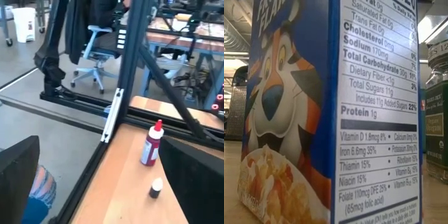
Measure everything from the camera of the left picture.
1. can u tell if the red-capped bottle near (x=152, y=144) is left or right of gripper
right
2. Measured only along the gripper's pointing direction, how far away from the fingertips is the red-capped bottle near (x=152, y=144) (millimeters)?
286 millimeters
